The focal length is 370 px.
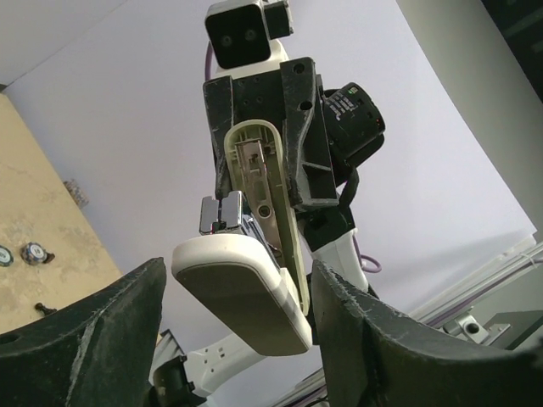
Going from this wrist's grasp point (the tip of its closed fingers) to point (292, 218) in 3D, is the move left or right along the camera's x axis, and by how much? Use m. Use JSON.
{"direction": "right", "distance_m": 0.024}

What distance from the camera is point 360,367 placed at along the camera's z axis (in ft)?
0.257

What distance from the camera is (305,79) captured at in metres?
0.235

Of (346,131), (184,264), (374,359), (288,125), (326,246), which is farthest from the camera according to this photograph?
(326,246)

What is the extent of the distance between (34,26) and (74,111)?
0.198 m

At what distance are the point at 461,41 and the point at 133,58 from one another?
1.908 metres

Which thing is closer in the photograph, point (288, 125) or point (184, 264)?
point (184, 264)

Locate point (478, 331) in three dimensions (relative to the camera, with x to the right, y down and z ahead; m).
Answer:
(0.462, 0.285, 0.822)

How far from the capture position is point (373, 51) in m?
0.905

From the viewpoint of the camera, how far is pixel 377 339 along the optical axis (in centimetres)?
7.3

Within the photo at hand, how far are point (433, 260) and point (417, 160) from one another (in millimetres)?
252

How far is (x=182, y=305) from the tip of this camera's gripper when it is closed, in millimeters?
818

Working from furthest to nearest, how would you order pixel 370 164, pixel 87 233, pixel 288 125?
pixel 370 164 → pixel 87 233 → pixel 288 125

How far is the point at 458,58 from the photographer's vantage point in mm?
2056

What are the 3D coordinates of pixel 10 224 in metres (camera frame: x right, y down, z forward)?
(-0.464, 0.037, 0.624)

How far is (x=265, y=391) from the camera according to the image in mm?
909

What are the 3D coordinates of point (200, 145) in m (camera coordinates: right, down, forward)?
(-0.174, -0.142, 0.887)

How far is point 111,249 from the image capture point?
89.8 cm

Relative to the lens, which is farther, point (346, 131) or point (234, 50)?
point (346, 131)

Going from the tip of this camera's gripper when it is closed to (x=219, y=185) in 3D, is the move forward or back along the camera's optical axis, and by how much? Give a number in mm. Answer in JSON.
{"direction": "forward", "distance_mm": 33}

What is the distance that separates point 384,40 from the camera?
0.905m

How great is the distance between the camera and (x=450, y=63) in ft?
6.738

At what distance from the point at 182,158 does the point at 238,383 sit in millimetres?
579

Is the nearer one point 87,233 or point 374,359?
point 374,359

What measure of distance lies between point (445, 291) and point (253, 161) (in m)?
0.879

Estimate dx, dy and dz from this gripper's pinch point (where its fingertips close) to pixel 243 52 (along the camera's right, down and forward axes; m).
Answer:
(-0.007, -0.137, 0.120)

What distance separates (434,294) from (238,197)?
926mm
